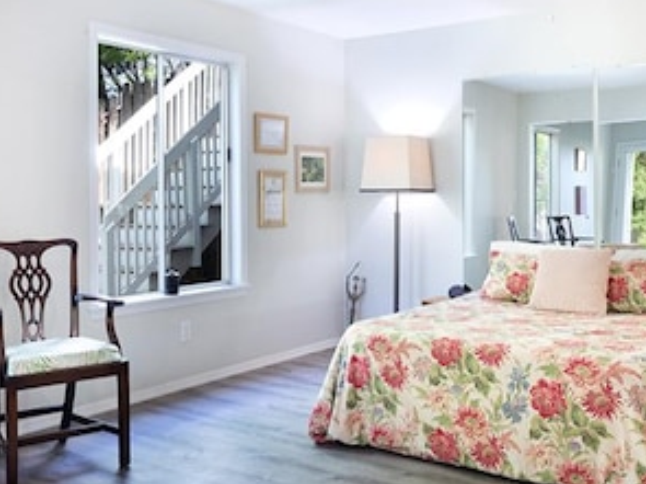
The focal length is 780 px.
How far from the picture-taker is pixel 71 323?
3835mm

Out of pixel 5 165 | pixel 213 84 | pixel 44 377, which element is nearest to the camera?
pixel 44 377

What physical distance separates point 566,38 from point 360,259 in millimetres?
2188

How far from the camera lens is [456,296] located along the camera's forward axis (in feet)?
17.0

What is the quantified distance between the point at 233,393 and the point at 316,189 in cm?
182

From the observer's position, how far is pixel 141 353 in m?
4.46

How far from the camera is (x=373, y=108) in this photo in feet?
19.5

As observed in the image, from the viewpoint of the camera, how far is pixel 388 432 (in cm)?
359

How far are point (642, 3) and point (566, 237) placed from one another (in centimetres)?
150

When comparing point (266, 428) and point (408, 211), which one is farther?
point (408, 211)

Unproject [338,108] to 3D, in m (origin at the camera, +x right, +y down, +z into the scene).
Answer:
(0.11, -1.04, 6.01)

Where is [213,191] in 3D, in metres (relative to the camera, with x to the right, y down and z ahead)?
(-0.76, -0.35, 5.36)

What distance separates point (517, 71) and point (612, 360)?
105 inches

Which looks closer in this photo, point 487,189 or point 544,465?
point 544,465

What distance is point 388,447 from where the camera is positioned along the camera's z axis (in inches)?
142

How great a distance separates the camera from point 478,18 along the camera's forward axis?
5.35m

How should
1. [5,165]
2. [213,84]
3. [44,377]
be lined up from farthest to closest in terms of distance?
[213,84], [5,165], [44,377]

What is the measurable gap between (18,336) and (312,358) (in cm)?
232

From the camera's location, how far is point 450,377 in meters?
3.45

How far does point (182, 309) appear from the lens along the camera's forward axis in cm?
471

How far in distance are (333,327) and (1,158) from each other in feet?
9.99

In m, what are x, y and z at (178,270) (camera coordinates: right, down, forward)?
(-1.00, 0.19, 5.36)

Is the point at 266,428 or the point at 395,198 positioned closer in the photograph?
the point at 266,428
